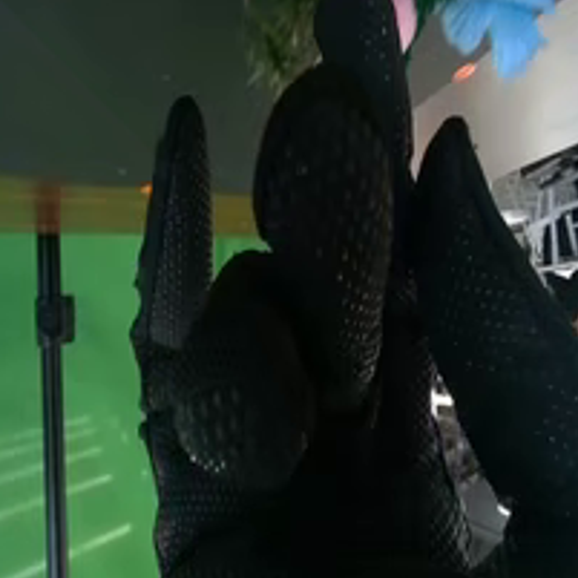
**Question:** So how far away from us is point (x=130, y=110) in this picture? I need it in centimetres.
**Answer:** Approximately 20.2 cm.

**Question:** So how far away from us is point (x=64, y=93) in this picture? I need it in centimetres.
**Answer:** Approximately 18.0 cm.

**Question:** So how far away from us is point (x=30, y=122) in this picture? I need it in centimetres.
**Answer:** Approximately 19.4 cm.

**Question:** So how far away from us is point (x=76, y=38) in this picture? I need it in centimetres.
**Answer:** Approximately 15.3 cm.

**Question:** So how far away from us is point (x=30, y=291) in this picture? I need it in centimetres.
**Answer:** Approximately 97.9 cm.

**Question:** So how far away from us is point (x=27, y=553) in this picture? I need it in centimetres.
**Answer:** Approximately 95.8 cm.

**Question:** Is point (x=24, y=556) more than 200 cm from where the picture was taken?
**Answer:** No.

